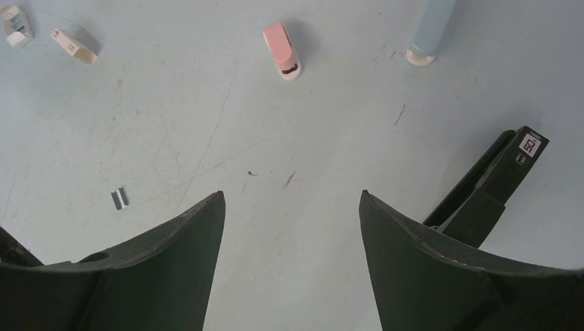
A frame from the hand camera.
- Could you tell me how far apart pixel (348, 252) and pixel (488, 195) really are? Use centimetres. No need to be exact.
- 14 centimetres
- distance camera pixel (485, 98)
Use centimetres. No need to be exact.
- 30 centimetres
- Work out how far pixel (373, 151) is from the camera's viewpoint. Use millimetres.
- 322 millimetres
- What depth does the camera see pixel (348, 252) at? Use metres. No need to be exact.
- 0.31 metres
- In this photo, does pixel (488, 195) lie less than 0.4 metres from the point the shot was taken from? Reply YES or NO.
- YES
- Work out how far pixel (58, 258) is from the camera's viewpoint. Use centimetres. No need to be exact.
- 40 centimetres
